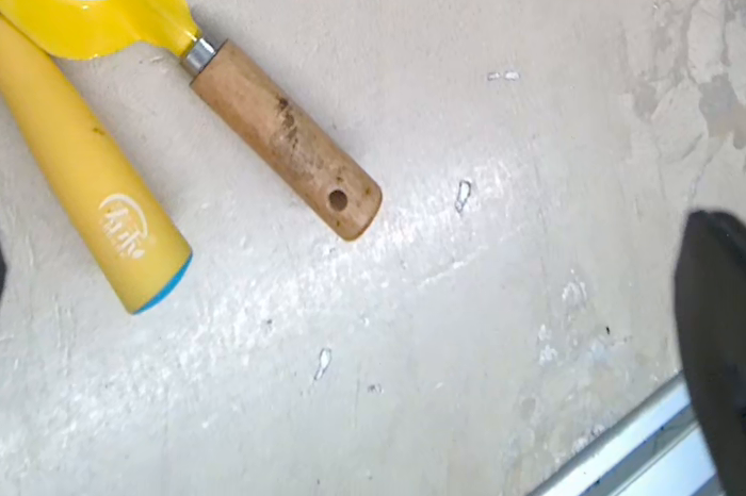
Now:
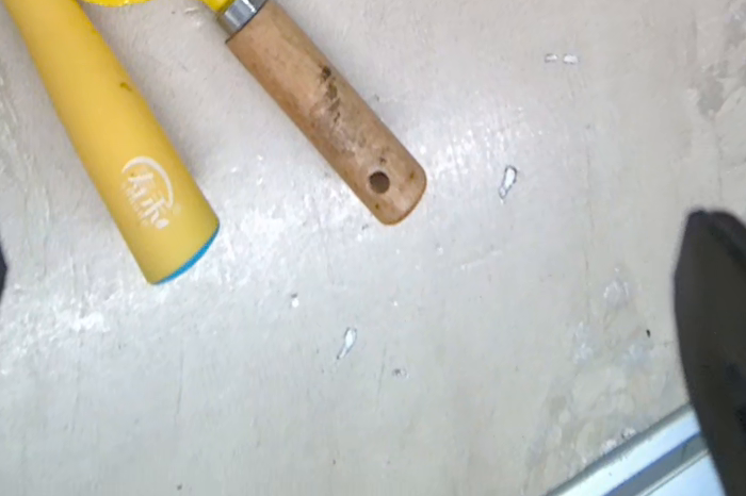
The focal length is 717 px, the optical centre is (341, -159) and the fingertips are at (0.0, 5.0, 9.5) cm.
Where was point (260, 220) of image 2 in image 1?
[232, 251]
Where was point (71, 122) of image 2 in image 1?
[50, 168]
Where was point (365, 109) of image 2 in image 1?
[321, 134]
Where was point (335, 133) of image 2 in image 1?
[294, 158]
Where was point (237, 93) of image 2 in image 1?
[203, 132]
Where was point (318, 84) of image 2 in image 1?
[276, 114]
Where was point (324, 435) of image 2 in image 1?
[307, 456]
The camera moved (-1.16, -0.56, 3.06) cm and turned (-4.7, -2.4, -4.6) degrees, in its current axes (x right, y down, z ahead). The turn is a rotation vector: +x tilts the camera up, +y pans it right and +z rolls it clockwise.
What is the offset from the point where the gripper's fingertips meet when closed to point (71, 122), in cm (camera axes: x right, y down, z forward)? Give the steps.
Match in image 1: (50, 168)
Lens distortion: small, but non-square pixels can throw off triangulation
Depth ≈ 21.2 cm
Right of the camera ≈ -8.0 cm
Down from the camera ≈ 7.8 cm
Offset = (right, down, depth) - fingertips = (-8.0, 7.8, 21.2) - (0.0, 5.0, 9.5) = (-8.0, 2.8, 11.7) cm
Between the fingers? no
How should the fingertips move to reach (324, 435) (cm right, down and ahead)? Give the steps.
Match in image 1: (307, 456)
Lens distortion: small
Without the rotation = (307, 456) rotated by (4.7, 2.4, 4.6) degrees = (294, 356)
Shift in y = 356 - 435 = -79 px
Pixels from centre = 356 - (-159) = 515 px
Depth = (focal length × move down - pixels from centre × move ahead) / shift = (717 × (-0.56) - 515 × 3.06) / (-79) = (-401.52 - 1575.9) / (-79) = -1977.42 / (-79) = 25.0 cm
Right of the camera ≈ -0.5 cm
Down from the camera ≈ 19.5 cm
Offset = (right, down, depth) - fingertips = (-0.5, 19.5, 25.0) - (0.0, 5.0, 9.5) = (-0.5, 14.5, 15.5) cm
Between the fingers? no
